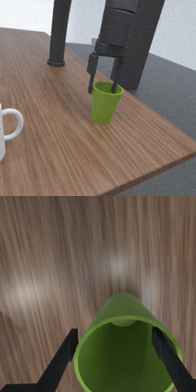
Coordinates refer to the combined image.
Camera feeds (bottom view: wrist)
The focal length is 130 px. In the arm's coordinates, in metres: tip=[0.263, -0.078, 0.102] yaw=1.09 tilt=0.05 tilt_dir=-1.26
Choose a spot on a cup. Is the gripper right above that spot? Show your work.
Cup: at (123, 355)
Where the gripper would land: (116, 304)
Error right in the image ≈ 0.009 m
Error up in the image ≈ -0.044 m
Image right, in the arm's axes = (cos(yaw), sin(yaw)) = (cos(1.09), sin(1.09)) = (0.462, 0.887)
Image up, in the arm's axes = (-sin(yaw), cos(yaw)) = (-0.887, 0.462)
Move = error right × image right + error up × image up = 0.009 × (0.462, 0.887) + (-0.044) × (-0.887, 0.462) = (0.043, -0.012) m
Target = tip + move = (0.263, -0.078) + (0.043, -0.012) = (0.306, -0.090) m
Distance to move = √(0.043² + (-0.012)²) = 0.045 m
Lined up (within 0.02 m)? 0.045 ≥ 0.02, so no
